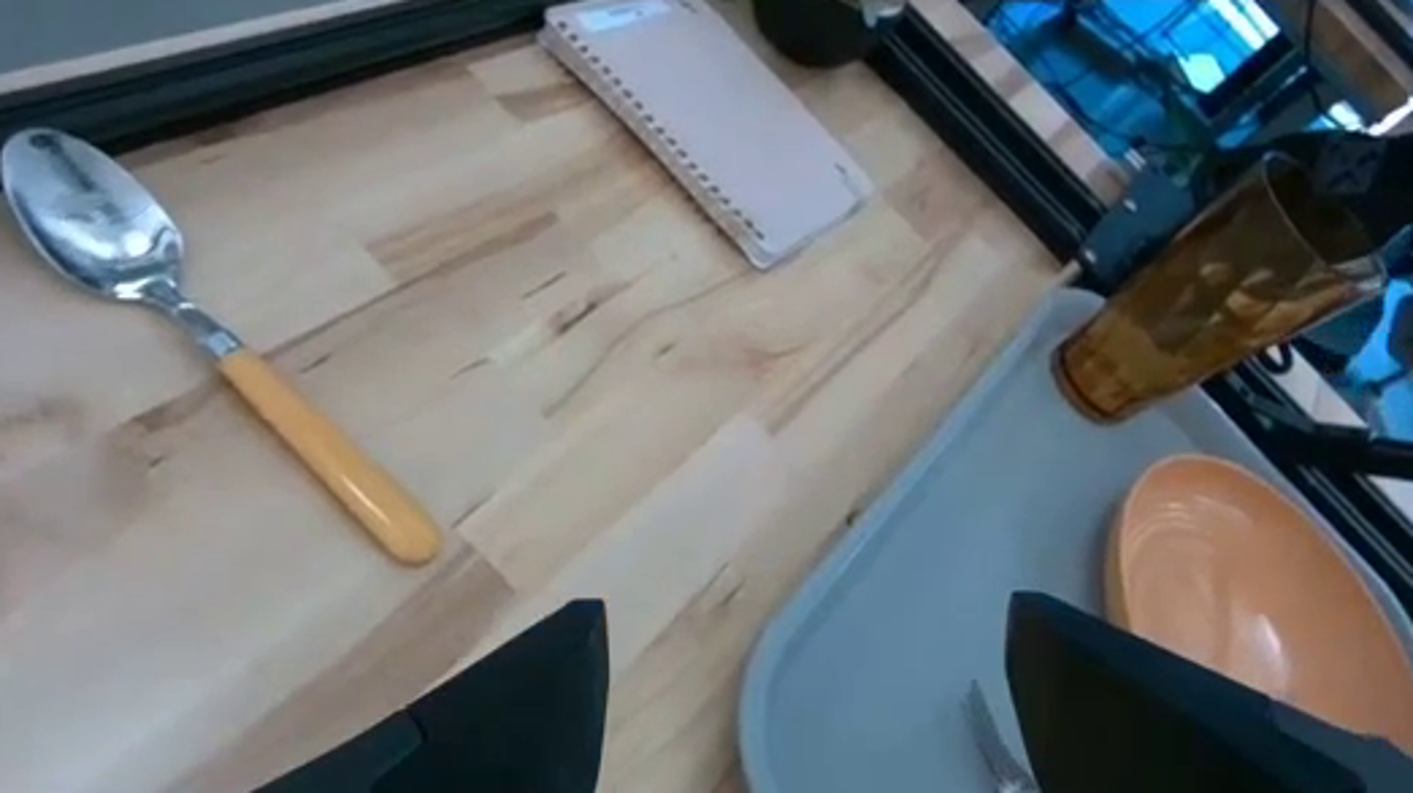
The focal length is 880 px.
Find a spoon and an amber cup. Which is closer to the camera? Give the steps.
Spoon: pixel (96, 220), depth ≈ 29.7 cm
Amber cup: pixel (1268, 266), depth ≈ 45.5 cm
Comparison: 29.7 < 45.5
Closer: spoon
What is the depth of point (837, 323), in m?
0.486
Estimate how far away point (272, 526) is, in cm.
29.7
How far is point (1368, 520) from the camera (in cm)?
64.4
